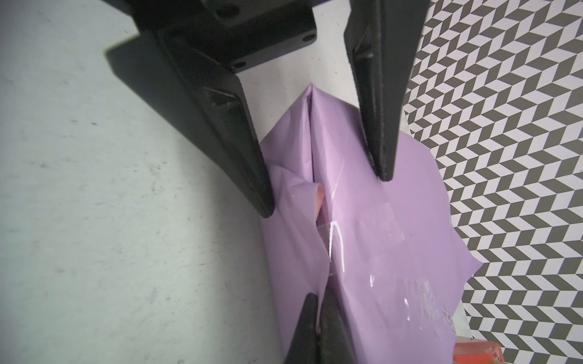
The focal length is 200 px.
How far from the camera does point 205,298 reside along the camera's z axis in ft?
0.359

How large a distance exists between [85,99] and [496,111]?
1.952 ft

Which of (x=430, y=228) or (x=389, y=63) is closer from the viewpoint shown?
(x=389, y=63)

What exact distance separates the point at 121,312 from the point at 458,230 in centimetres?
54.1

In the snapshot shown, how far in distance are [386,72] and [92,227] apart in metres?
0.133

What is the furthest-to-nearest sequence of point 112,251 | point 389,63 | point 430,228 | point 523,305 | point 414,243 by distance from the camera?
point 523,305, point 430,228, point 414,243, point 112,251, point 389,63

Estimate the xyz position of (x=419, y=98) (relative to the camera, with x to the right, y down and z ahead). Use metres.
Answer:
(0.277, -0.219, 0.517)

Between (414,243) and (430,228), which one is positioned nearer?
(414,243)

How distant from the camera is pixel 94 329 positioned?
8.1 cm

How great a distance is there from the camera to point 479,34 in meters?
0.442

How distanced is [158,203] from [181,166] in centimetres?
2.4

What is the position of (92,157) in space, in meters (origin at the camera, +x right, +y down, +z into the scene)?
(-0.102, -0.014, 0.095)

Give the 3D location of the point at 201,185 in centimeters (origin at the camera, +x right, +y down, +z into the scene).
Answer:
(-6.7, -0.2, 12.5)

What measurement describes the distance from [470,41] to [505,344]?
0.591 meters

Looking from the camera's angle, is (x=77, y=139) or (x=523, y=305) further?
(x=523, y=305)

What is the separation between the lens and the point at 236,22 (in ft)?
0.228

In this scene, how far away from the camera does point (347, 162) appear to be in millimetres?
91

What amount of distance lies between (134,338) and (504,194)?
0.560 m

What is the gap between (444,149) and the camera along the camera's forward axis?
0.475m

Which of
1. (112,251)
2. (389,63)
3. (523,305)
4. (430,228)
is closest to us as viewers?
(389,63)

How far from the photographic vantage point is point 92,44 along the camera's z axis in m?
0.107

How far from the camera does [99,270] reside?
8.6 centimetres

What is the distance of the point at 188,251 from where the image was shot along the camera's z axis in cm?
11.0
